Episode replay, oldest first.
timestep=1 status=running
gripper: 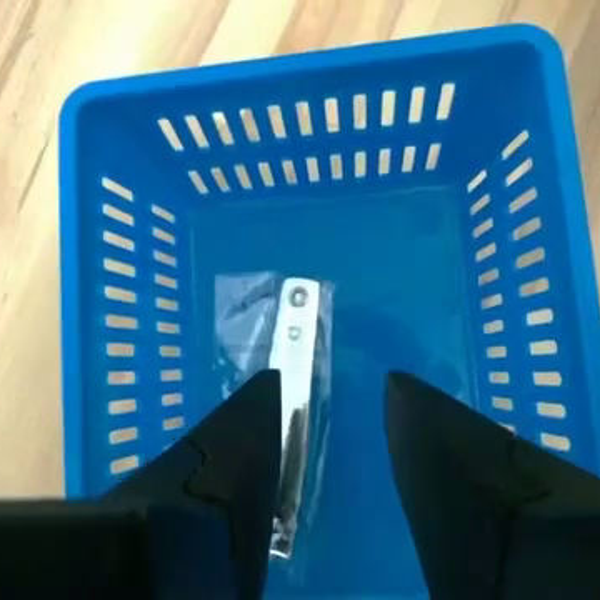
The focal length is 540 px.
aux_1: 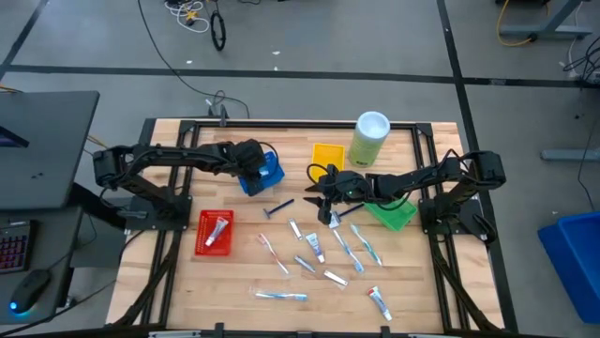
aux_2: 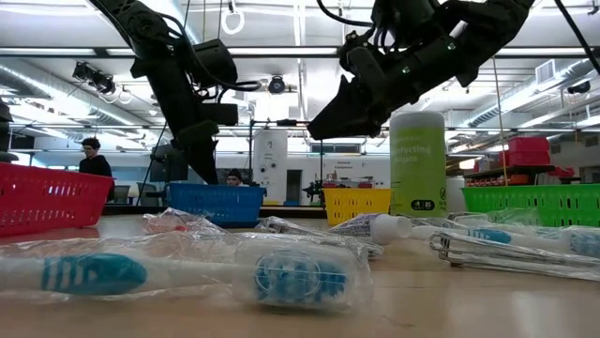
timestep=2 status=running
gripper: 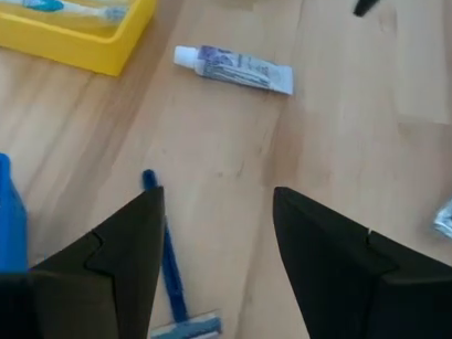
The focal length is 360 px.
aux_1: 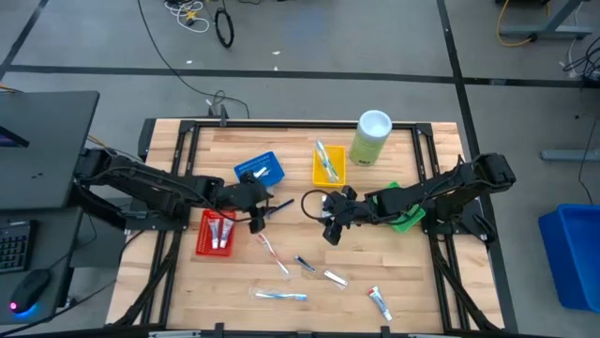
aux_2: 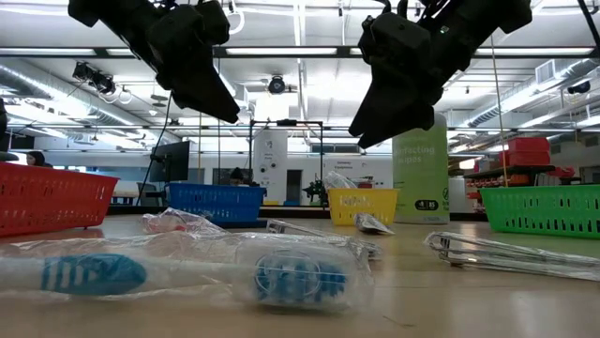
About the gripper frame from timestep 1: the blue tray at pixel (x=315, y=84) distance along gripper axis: 4 cm
